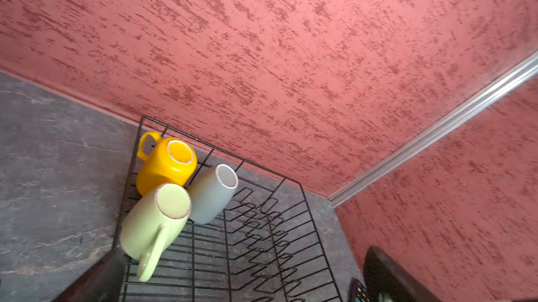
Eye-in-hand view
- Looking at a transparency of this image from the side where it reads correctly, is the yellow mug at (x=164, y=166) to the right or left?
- Left
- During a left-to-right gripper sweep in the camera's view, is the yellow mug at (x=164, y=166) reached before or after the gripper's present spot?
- Before
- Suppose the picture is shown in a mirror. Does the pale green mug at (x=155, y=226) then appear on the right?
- Yes
